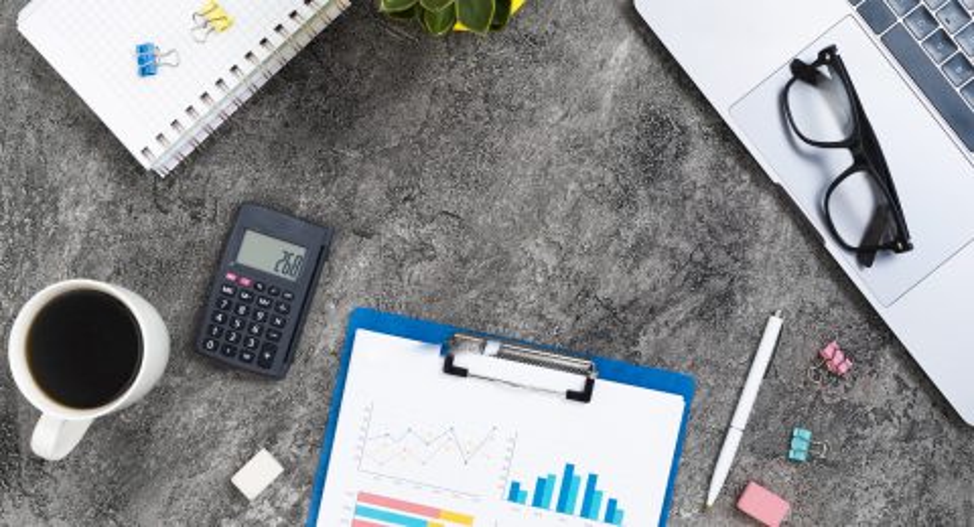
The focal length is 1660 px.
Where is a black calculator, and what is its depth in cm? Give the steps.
Position in the image: (262, 290)
Endpoints: (238, 365), (289, 215)
Apparent span = sqrt((289 - 238)**2 + (365 - 215)**2) = 158 px
Physical span ~ 10.5 cm
Depth = focal length * physical span / apparent span = 1660 * 10.5 / 158 = 110.3 cm
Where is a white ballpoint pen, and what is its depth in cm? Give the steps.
Position in the image: (745, 406)
Endpoints: (709, 505), (780, 311)
Apparent span = sqrt((780 - 709)**2 + (505 - 311)**2) = 207 px
Physical span ~ 14.0 cm
Depth = focal length * physical span / apparent span = 1660 * 14.0 / 207 = 112.3 cm
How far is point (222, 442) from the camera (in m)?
1.116
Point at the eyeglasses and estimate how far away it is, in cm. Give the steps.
Position in the image: (869, 171)
Endpoints: (810, 63), (883, 250)
Apparent span = sqrt((883 - 810)**2 + (250 - 63)**2) = 201 px
Physical span ~ 13.3 cm
Depth = focal length * physical span / apparent span = 1660 * 13.3 / 201 = 109.8 cm
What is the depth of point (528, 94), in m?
1.121
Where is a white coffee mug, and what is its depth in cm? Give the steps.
Position in the image: (59, 414)
Endpoints: (31, 446), (141, 296)
Apparent span = sqrt((141 - 31)**2 + (446 - 296)**2) = 186 px
Physical span ~ 11.6 cm
Depth = focal length * physical span / apparent span = 1660 * 11.6 / 186 = 103.5 cm
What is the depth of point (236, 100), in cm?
110.0
